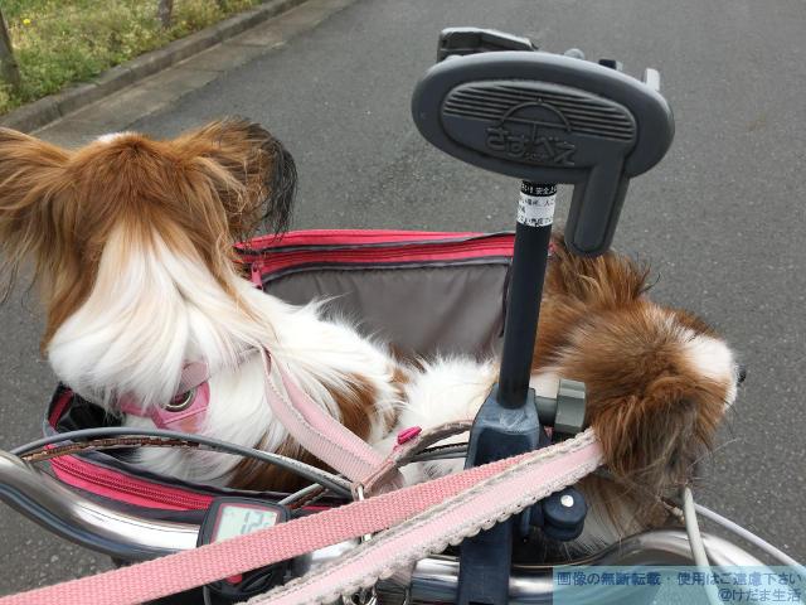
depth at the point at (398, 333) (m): 1.114
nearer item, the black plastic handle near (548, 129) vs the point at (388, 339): black plastic handle near (548, 129)
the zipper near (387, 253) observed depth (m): 1.082
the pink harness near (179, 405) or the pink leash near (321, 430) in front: pink leash
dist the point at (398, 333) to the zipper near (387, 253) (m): 0.088
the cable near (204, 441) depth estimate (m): 0.696
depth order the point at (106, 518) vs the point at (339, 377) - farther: point at (339, 377)
